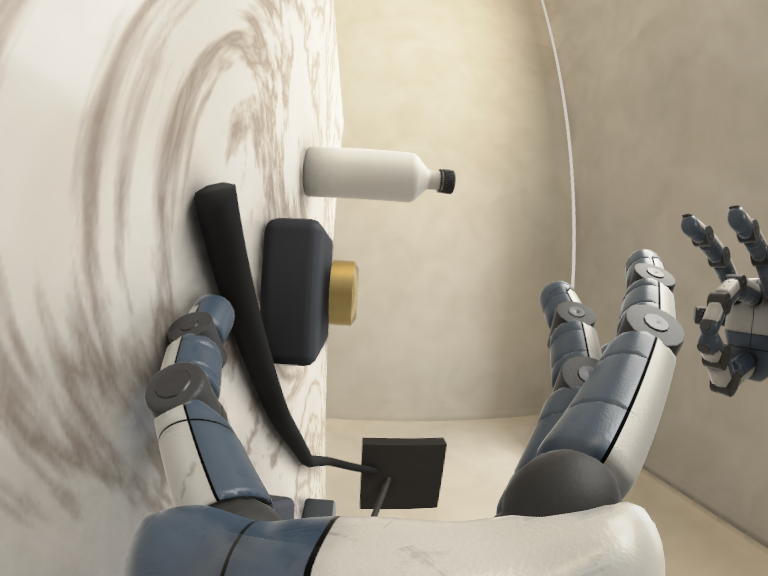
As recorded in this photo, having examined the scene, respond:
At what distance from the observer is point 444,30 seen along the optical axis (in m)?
2.530

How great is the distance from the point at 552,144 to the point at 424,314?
6.550 feet

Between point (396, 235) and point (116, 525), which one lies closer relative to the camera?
point (116, 525)

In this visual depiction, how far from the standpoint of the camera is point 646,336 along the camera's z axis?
0.056 meters

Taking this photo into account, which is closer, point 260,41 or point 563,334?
point 563,334

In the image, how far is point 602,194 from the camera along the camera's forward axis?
7.233 ft

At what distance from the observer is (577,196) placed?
256.0 centimetres

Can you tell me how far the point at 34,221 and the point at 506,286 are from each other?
2797 millimetres

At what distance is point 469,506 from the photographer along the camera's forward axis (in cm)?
139.9

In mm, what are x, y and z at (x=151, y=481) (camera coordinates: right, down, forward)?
(-85, 70, 85)

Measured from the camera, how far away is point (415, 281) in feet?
8.404

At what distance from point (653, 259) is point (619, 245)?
2.563 m

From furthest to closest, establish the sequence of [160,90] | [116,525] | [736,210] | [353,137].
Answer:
[353,137] → [736,210] → [160,90] → [116,525]

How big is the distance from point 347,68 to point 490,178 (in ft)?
5.215

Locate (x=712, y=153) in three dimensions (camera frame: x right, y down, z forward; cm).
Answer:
(184.6, -75.6, 109.4)

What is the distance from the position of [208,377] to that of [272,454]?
0.220 metres

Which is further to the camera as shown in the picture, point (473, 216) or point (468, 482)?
point (473, 216)

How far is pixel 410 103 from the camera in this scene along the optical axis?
2525 millimetres

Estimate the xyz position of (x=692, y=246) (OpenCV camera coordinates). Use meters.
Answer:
(1.799, -0.242, 1.332)

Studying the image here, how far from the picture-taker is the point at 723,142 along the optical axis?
99.5 centimetres

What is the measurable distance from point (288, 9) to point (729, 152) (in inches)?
84.31

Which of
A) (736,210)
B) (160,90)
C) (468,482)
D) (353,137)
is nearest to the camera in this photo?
(160,90)

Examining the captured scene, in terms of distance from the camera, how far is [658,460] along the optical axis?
54.04 inches
